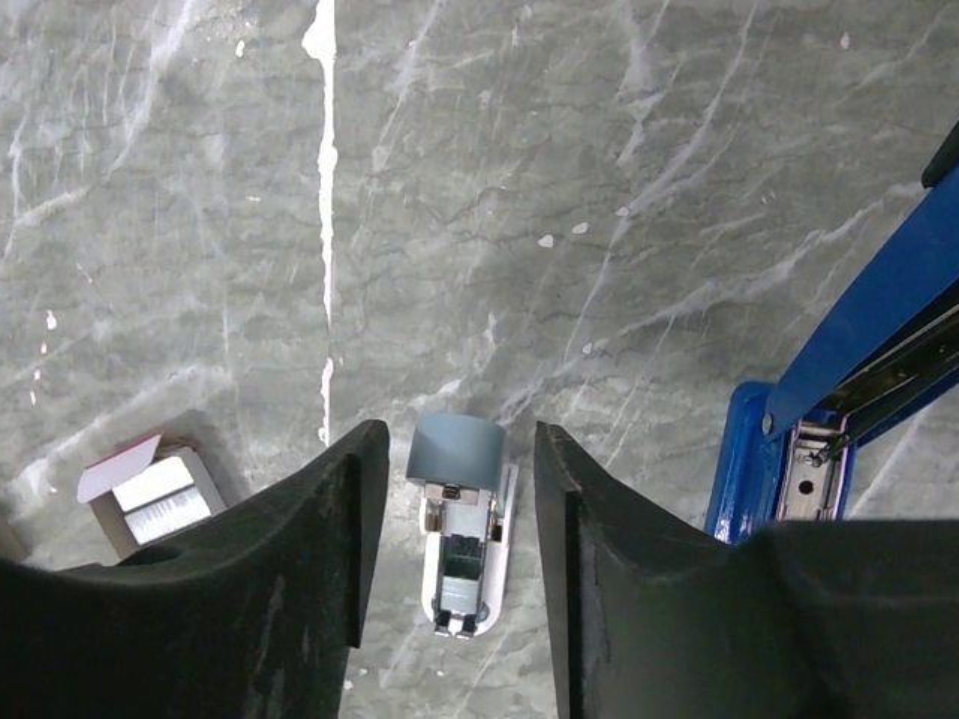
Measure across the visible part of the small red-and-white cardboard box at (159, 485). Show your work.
True span ~ 4.2 cm
Endpoints: (96, 516), (202, 465)
Span in pixels = sqrt((202 - 96)**2 + (516 - 465)**2) = 118 px
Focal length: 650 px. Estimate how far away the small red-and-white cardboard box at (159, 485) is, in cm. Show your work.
Depth = focal length * true span / span in pixels = 650 * 4.2 / 118 = 23.1 cm
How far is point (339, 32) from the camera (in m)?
0.194
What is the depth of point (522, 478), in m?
0.216
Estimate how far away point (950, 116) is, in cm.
17.8
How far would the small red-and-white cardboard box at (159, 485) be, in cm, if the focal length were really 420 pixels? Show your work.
Depth = focal length * true span / span in pixels = 420 * 4.2 / 118 = 14.9 cm
